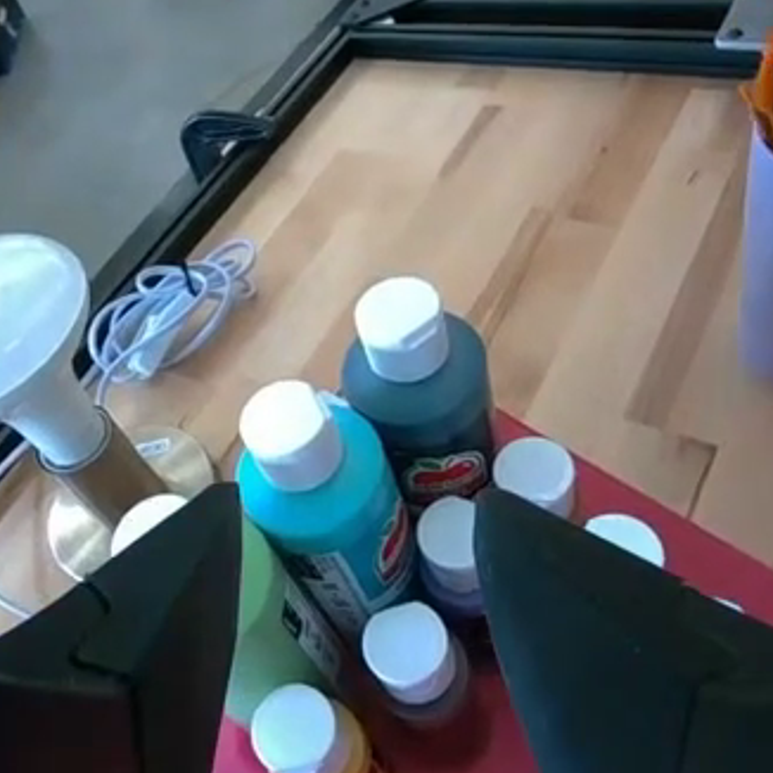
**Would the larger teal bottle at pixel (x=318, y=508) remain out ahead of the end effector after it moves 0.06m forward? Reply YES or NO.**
YES

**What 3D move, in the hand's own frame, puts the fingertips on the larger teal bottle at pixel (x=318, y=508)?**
left 0.001m, down 0.061m, forward 0.112m

